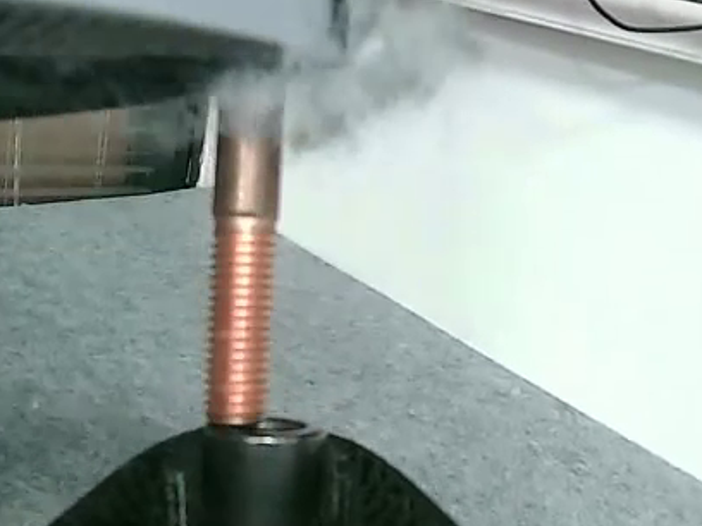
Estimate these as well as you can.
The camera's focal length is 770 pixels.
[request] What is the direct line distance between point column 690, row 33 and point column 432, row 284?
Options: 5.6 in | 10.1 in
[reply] 10.1 in
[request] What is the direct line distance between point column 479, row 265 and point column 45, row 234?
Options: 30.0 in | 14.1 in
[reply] 14.1 in
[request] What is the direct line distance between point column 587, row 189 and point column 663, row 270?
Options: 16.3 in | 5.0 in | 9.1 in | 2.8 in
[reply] 2.8 in
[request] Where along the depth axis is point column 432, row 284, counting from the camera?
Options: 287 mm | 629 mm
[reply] 629 mm
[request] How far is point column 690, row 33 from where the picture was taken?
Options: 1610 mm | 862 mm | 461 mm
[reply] 461 mm
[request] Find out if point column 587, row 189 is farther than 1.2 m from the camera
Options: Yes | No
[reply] No
